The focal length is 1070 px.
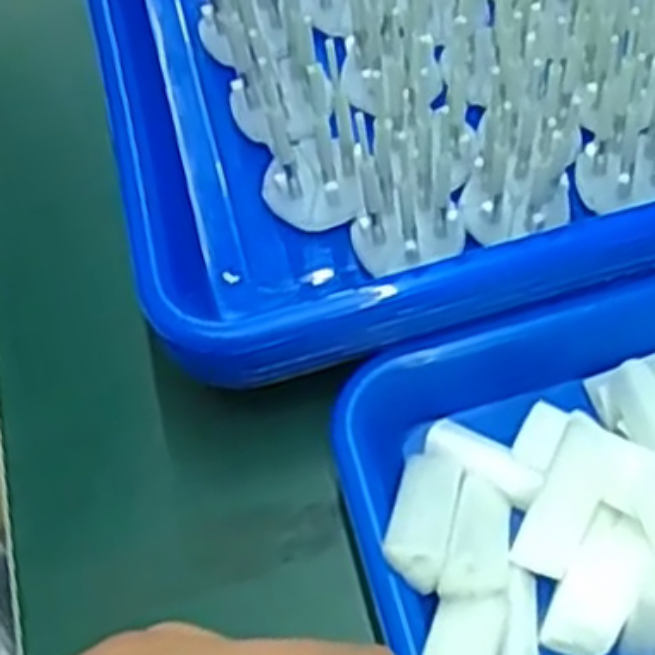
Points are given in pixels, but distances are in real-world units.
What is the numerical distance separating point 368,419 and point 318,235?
0.073m

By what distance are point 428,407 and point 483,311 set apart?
3.8 cm

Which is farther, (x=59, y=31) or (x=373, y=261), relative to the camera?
(x=59, y=31)

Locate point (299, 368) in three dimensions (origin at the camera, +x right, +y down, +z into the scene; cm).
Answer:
(-0.9, 1.3, 36.0)

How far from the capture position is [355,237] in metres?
0.380

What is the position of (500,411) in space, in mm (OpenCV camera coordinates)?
(60, 29, 372)

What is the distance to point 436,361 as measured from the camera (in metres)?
0.361

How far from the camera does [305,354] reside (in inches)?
13.95

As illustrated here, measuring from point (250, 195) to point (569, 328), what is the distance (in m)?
0.127

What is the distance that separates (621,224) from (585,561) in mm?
111

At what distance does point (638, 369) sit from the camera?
1.117ft

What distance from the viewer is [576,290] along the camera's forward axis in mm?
364

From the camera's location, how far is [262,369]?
0.357 metres

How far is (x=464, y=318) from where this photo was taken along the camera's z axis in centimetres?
36.1

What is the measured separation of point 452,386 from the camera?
36.5 cm

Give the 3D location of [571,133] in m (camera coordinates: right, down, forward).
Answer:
(0.092, -0.073, 0.395)

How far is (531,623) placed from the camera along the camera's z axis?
0.318m

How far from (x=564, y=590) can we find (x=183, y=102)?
240 millimetres

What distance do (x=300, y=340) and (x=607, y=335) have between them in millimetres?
107
